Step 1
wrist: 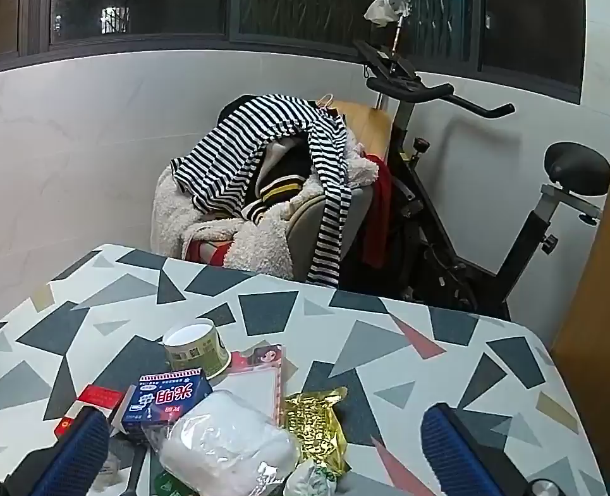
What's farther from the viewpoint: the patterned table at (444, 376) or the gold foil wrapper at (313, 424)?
patterned table

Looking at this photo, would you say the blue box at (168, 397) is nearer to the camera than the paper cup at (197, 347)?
yes

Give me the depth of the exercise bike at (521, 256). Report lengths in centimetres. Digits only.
96.7

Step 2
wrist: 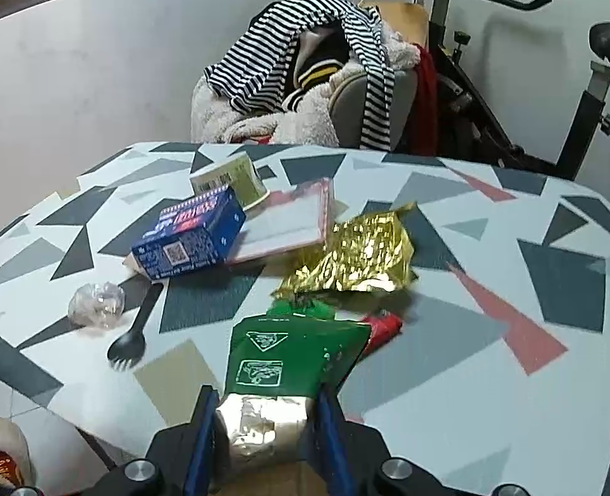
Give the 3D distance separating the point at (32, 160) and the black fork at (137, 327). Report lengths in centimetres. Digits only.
108.6

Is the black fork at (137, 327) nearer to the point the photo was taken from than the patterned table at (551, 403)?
no

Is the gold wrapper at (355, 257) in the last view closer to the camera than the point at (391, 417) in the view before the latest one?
yes

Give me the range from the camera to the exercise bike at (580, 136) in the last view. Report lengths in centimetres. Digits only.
78.5

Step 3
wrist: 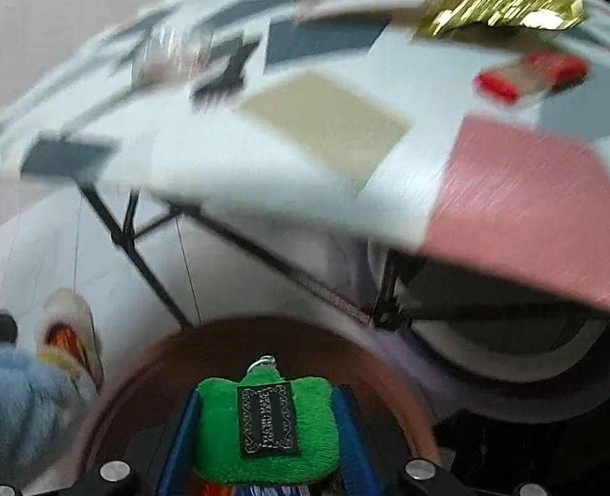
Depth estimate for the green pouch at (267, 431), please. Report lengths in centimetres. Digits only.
9.9

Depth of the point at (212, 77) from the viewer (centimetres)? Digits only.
21.1

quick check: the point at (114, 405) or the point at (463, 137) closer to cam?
point at (463, 137)

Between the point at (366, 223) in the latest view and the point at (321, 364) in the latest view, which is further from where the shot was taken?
point at (321, 364) in the latest view

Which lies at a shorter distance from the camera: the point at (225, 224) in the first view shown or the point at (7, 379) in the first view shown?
point at (7, 379) in the first view shown

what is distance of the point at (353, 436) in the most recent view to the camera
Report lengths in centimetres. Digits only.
8.8

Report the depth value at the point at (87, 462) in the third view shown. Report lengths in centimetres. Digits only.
22.4

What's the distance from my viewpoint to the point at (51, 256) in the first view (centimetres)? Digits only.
111.2

